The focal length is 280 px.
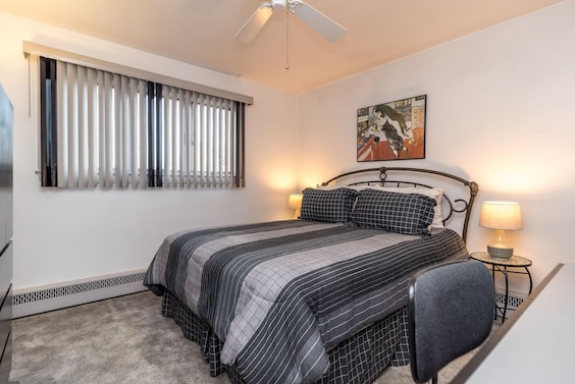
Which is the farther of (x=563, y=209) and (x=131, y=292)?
(x=131, y=292)

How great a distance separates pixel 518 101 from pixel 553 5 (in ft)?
2.41

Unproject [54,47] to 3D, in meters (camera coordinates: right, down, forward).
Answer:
(-2.11, -1.31, 2.41)

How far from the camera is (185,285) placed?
1.89 metres

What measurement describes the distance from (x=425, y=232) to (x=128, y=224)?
2.85 m

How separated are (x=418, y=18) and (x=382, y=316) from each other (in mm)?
2395

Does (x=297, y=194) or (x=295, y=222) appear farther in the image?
(x=297, y=194)

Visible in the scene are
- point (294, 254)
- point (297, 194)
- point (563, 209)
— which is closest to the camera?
point (294, 254)

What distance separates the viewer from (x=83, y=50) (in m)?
2.54

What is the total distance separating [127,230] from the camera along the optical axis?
2855 millimetres

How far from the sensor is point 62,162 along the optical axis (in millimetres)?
2453

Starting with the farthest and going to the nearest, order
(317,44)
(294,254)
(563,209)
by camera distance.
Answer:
(317,44) → (563,209) → (294,254)

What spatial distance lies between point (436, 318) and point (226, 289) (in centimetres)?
104

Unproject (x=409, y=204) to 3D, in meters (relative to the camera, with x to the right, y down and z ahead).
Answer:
(1.06, 0.11, 2.51)

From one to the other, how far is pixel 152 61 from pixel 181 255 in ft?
7.22

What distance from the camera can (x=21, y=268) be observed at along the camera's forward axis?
2.32 meters

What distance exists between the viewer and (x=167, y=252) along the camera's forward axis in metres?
2.24

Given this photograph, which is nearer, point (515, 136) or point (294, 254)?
point (294, 254)

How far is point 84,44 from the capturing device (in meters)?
2.55

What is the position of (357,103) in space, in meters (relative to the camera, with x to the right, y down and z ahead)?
(0.88, -1.13, 3.59)

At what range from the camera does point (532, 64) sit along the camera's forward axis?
2.38 metres

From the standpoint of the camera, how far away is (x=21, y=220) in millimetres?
2320

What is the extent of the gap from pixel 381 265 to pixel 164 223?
2383 mm
